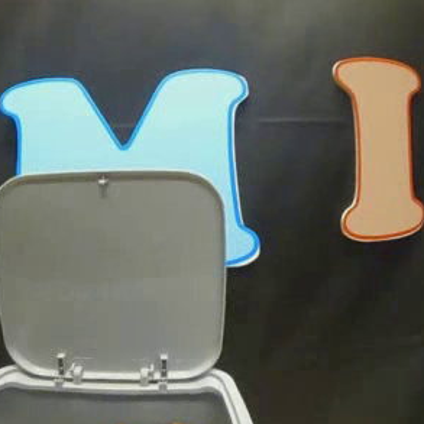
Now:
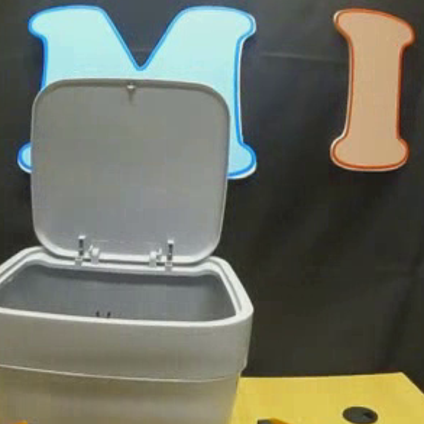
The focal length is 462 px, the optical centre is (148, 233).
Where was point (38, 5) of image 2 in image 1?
[10, 78]
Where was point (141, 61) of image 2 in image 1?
[123, 139]
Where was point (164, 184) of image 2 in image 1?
[151, 291]
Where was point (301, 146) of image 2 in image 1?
[309, 221]
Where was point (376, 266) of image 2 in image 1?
[399, 340]
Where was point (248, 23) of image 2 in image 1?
[238, 86]
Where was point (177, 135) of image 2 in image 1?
[159, 233]
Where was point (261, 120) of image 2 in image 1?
[262, 196]
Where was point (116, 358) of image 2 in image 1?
out of view
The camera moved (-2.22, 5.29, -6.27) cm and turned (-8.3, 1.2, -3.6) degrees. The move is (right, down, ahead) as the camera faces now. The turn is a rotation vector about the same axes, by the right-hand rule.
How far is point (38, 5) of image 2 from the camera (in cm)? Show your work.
In image 1: (10, 78)
Lens distortion: too large to triangulate
Estimated depth: about 61.9 cm
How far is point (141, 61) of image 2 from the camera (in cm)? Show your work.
In image 1: (123, 139)
Lens distortion: too large to triangulate
Estimated depth: about 62.2 cm
